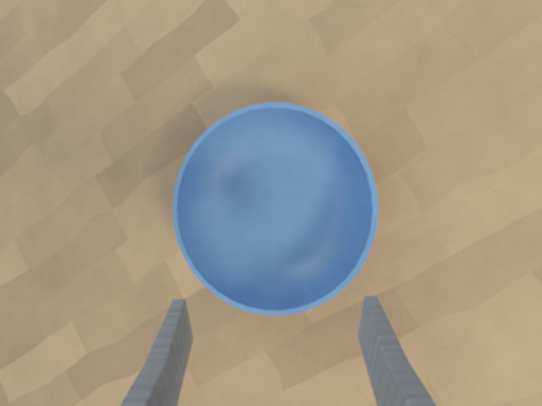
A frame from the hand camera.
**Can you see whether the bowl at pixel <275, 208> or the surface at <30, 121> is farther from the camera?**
The surface at <30, 121>

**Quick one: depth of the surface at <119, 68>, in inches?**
10.2 inches

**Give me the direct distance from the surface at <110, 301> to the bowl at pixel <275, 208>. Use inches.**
6.1 inches

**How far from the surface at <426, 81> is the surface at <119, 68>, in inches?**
8.8 inches

